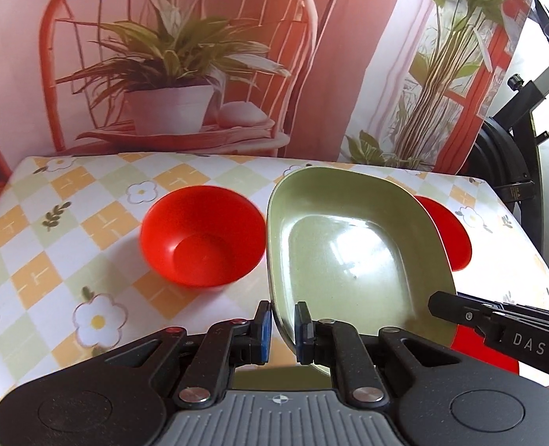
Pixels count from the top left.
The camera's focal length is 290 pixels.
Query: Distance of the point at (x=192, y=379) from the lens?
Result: 6.3cm
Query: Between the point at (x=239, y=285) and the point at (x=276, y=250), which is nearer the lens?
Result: the point at (x=276, y=250)
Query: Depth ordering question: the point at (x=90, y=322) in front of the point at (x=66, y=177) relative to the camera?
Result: yes
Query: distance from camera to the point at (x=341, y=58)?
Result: 43.5cm
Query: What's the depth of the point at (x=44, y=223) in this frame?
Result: 29.0cm
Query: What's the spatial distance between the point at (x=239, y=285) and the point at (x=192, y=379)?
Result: 23.2cm
